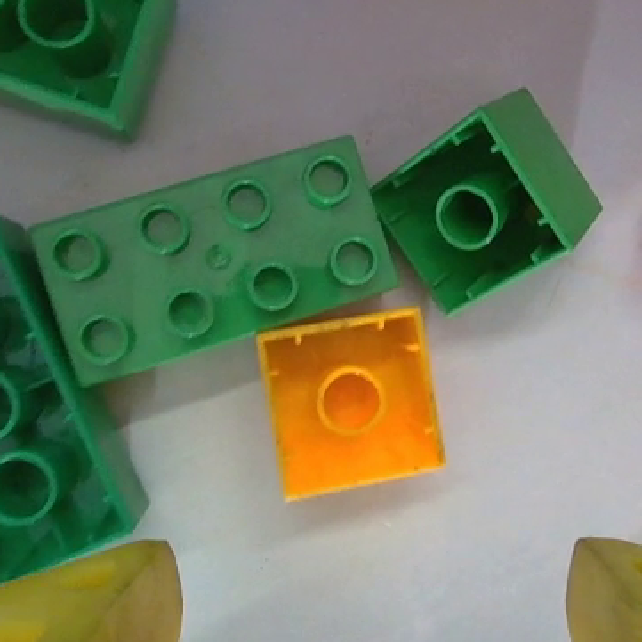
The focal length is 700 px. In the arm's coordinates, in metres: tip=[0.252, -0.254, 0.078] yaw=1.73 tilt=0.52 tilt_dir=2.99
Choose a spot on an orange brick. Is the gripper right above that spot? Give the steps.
Orange brick: pixel (349, 402)
Where the gripper would land: (326, 487)
Error right in the picture ≈ 0.002 m
Error up in the picture ≈ 0.020 m
Picture right, in the arm's axes = (cos(yaw), sin(yaw)) = (cos(1.73), sin(1.73)) = (-0.159, 0.987)
Picture up, in the arm's axes = (-sin(yaw), cos(yaw)) = (-0.987, -0.159)
Move = error right × picture right + error up × picture up = 0.002 × (-0.159, 0.987) + 0.020 × (-0.987, -0.159) = (-0.020, -0.001) m
New position = tip + move = (0.252, -0.254) + (-0.020, -0.001) = (0.232, -0.255) m
Distance to move = √((-0.020)² + (-0.001)²) = 0.02002 m
Lined up (within 0.02 m)? 0.02002 ≥ 0.02, so no
